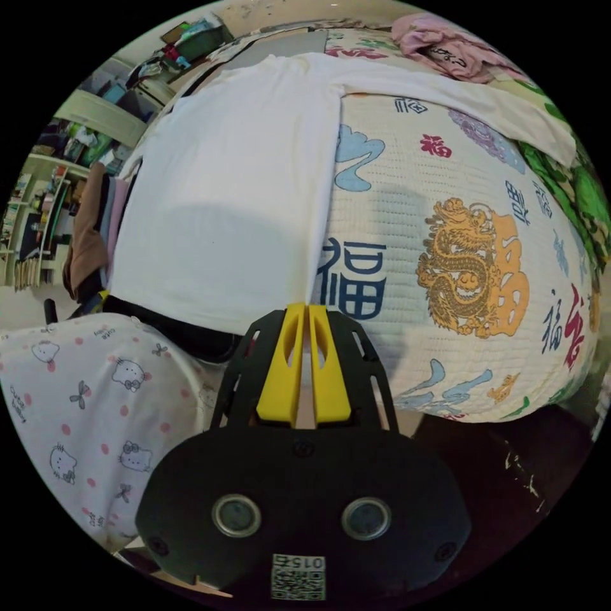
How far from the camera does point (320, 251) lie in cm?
18.4

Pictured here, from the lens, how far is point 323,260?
0.646ft

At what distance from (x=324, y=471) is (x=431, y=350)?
0.202 metres

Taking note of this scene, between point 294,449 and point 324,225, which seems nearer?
point 294,449

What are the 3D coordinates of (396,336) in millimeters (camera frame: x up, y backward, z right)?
(-29, -190, 103)

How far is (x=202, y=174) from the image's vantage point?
0.721 feet

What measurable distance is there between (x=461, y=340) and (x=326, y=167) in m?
0.265

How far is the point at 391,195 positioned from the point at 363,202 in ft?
0.123

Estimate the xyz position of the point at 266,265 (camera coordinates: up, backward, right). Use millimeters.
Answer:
(52, -200, -47)

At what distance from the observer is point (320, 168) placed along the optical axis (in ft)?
0.583

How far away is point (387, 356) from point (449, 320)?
87 millimetres

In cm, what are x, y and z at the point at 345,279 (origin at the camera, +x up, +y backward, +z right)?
(3.4, -19.4, 4.2)

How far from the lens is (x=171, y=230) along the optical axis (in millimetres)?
238

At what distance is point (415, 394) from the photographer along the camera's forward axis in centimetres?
19.9

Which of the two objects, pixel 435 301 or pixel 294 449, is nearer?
pixel 294 449

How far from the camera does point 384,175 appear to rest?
17.3cm

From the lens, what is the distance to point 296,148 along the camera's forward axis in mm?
183

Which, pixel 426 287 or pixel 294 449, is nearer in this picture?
pixel 294 449

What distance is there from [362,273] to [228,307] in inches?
6.55

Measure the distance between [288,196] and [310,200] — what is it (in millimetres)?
28

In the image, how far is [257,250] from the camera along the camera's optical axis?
0.658 feet
